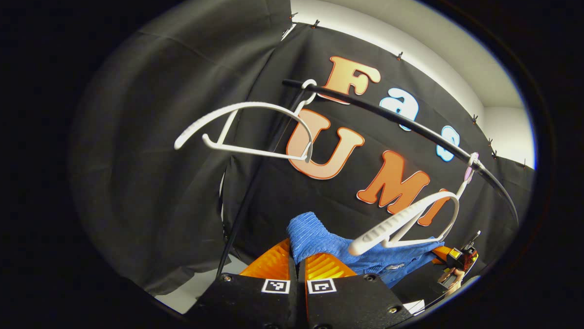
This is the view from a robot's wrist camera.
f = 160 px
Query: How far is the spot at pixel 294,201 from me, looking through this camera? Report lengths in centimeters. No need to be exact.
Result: The camera sees the spot at pixel 294,201 at a depth of 80 centimeters.
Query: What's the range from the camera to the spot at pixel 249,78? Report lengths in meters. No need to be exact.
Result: The spot at pixel 249,78 is at a depth of 0.67 meters.
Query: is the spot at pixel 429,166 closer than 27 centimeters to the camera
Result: No
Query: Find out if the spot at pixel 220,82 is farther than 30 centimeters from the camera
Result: Yes
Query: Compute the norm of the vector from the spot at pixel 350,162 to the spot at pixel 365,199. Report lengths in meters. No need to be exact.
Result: A string stretched from the spot at pixel 350,162 to the spot at pixel 365,199 would measure 0.23 meters.
